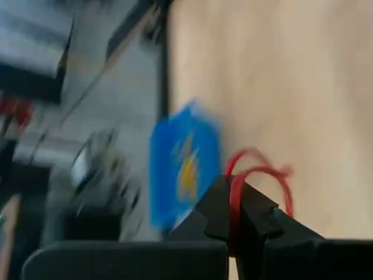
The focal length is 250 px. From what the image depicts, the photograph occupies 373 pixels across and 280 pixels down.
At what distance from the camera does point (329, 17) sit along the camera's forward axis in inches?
10.79

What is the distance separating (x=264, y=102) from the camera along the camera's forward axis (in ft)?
1.068

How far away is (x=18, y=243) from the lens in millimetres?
2218

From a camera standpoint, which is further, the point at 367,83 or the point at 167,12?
the point at 167,12

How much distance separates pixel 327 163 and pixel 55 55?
5055 mm

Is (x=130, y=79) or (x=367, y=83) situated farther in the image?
(x=130, y=79)

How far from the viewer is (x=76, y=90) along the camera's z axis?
398.8 cm

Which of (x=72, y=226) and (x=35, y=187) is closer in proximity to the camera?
(x=72, y=226)

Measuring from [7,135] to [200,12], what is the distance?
3290 mm

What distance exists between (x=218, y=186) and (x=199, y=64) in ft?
1.328

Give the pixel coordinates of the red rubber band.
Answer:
(258, 183)

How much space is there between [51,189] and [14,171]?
1.312 feet

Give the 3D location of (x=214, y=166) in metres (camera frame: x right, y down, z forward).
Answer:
(0.039, 0.037, 0.347)

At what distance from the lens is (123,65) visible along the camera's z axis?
3.199 meters

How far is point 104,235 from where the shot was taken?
2251 millimetres

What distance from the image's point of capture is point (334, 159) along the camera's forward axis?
9.44 inches

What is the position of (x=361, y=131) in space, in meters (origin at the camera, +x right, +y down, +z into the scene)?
(0.167, -0.009, 0.225)

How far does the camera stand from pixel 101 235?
2237 millimetres
